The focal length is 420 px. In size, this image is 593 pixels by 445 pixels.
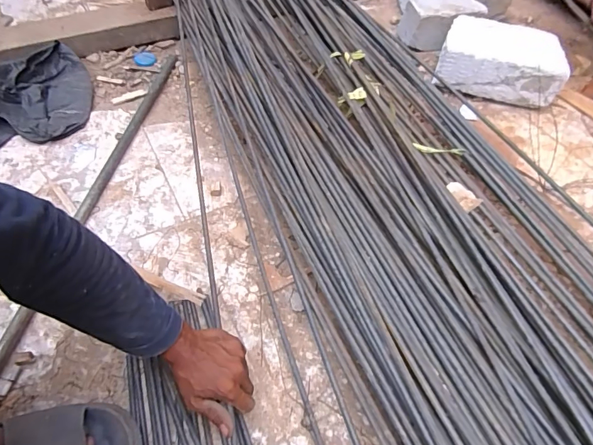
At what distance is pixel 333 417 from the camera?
0.581m

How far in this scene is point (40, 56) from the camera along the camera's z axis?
0.938 meters

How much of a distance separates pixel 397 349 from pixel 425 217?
0.224m

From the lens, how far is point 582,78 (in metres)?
1.142

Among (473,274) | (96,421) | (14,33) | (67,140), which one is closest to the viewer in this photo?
(96,421)

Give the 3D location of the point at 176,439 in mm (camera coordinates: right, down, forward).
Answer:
(-158, 284, 542)

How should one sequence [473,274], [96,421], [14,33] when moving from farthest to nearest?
[14,33] → [473,274] → [96,421]

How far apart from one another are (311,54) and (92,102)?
0.560m

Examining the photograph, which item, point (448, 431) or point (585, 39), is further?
point (585, 39)

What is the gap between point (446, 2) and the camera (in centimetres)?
113.8

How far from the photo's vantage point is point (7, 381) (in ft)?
1.835

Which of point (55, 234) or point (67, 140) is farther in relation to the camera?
point (67, 140)

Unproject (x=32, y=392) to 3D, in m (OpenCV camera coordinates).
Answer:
(-0.367, 0.237, 0.557)

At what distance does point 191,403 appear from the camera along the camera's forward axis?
493mm

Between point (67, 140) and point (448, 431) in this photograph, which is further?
point (67, 140)

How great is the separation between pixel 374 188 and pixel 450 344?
0.891ft

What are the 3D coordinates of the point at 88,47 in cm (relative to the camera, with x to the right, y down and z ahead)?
(-54.2, -45.6, 105.3)

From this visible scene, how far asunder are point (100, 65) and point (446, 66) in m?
0.856

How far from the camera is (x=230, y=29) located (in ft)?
3.234

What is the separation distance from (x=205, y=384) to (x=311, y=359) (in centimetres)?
18.6

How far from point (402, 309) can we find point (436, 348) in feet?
0.214

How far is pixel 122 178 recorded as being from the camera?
2.681 feet

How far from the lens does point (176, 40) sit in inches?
44.77
